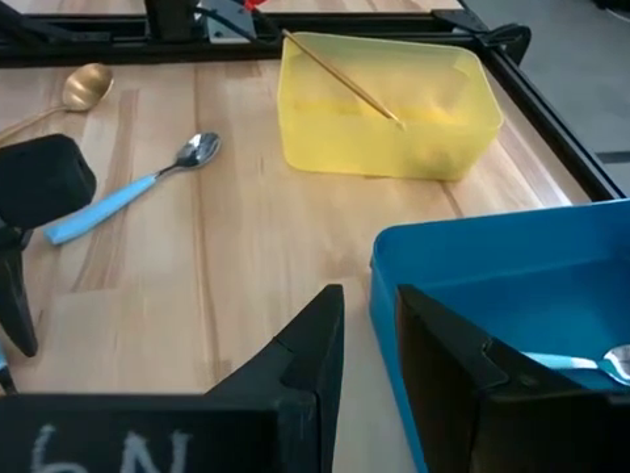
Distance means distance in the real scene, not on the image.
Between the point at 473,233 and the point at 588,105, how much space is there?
2.210 metres

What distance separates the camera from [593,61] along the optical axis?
2.275m

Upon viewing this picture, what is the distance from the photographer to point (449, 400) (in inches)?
2.83

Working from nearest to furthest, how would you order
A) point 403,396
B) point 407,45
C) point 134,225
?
point 403,396 → point 134,225 → point 407,45

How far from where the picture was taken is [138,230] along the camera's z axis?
0.330 m

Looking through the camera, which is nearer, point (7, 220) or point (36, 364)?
point (7, 220)

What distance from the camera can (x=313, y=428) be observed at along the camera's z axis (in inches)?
1.95

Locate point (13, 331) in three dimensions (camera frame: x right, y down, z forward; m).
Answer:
(-0.171, 0.054, 0.251)

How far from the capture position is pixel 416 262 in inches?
11.29

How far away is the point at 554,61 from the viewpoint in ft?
7.375

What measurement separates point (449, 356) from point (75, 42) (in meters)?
0.511

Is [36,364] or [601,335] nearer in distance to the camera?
[36,364]

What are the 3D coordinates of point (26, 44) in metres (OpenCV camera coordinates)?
(-0.290, -0.194, 0.441)

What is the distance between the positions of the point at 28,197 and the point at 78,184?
23 millimetres

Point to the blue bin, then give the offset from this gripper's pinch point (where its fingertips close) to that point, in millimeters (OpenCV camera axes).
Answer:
[603, 263], offset (219, 5, 226)

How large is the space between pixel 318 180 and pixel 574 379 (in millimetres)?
244

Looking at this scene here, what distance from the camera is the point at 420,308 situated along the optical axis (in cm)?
8.9

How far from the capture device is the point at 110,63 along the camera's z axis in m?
0.462
